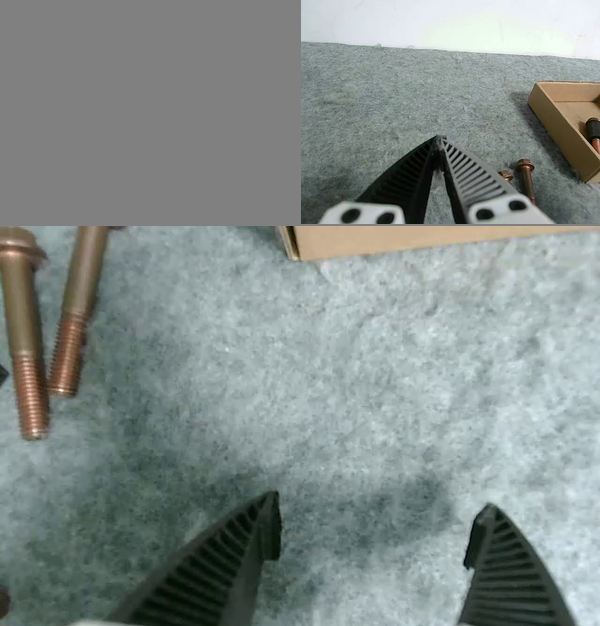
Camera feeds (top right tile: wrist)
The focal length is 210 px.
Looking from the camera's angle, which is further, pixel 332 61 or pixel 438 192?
pixel 332 61

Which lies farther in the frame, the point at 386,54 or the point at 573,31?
the point at 573,31

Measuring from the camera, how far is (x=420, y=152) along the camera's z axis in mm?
121

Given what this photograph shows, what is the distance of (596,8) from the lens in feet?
1.508

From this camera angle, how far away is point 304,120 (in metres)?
0.259

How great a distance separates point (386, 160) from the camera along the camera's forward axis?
0.768 ft

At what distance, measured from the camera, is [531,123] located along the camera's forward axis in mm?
319

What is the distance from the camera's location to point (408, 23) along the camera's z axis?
1.344ft

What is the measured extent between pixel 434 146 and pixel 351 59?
0.323 m

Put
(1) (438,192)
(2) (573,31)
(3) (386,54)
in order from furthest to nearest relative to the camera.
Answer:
1. (2) (573,31)
2. (3) (386,54)
3. (1) (438,192)

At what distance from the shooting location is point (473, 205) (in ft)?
0.245

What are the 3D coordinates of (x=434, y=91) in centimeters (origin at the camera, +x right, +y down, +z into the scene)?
(-2.6, -3.4, 34.3)

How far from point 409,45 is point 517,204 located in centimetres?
41.8

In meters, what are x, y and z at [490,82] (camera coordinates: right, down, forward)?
(0.074, -0.055, 0.389)

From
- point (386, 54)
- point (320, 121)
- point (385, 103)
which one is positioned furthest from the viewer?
point (386, 54)

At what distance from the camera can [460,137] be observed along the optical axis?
276mm

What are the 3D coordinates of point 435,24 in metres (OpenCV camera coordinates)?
(-0.029, -0.175, 0.421)

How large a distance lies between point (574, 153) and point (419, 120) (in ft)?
0.660

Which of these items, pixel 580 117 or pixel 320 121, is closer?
pixel 320 121

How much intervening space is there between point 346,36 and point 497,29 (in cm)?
30.6

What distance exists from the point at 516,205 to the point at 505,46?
45.9cm

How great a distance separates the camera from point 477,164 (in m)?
0.100

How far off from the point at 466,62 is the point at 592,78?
0.285 meters
